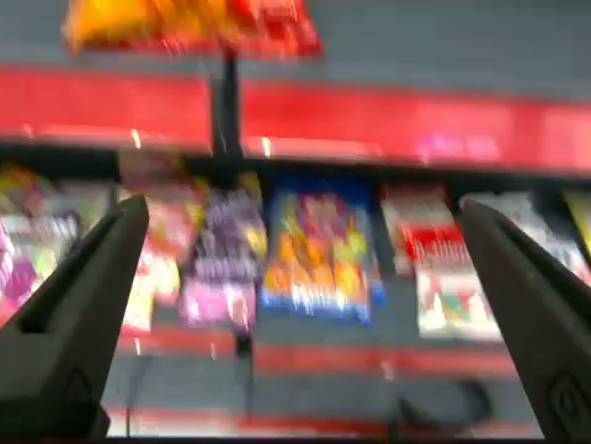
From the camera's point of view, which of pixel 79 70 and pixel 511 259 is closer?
pixel 511 259

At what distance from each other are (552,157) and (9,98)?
1.093ft

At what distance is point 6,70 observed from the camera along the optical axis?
0.220m

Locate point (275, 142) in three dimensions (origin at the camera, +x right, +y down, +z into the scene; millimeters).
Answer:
(-12, -47, 241)

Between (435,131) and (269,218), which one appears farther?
(269,218)

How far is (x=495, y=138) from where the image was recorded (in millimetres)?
252

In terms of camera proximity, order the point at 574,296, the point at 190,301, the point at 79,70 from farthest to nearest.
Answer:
the point at 190,301 → the point at 79,70 → the point at 574,296

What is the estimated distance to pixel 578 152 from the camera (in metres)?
0.260

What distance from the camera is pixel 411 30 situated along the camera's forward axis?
27.4cm

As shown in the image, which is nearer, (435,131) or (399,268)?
(435,131)

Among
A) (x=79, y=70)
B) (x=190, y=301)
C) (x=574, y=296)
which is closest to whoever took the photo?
(x=574, y=296)

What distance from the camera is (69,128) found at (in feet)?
0.774

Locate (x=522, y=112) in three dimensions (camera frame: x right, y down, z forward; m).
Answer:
(0.135, -0.065, 0.246)

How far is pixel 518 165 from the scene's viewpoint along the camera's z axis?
264 mm

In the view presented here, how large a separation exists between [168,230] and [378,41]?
1.356ft

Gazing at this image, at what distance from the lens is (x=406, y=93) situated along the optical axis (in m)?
0.235

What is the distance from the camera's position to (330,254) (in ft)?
1.917

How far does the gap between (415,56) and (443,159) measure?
66 mm

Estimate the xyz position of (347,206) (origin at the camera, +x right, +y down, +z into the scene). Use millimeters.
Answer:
(80, -24, 625)

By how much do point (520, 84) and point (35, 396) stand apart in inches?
10.90

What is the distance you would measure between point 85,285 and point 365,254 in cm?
52.7

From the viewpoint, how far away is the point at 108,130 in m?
0.237

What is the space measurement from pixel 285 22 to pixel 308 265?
1.252 feet
